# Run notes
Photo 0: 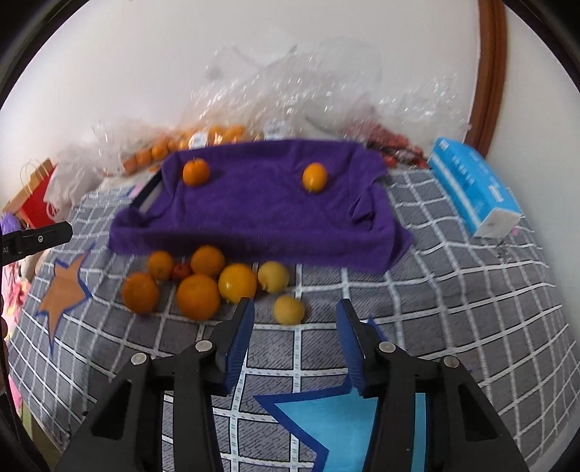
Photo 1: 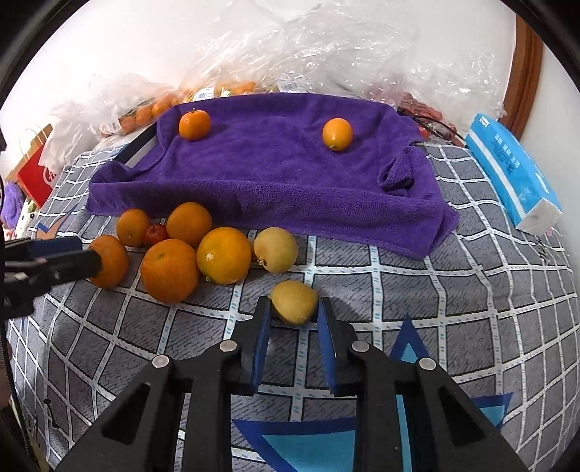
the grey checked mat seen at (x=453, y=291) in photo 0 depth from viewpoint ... 0.17m.
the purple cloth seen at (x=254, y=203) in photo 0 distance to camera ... 0.27m.
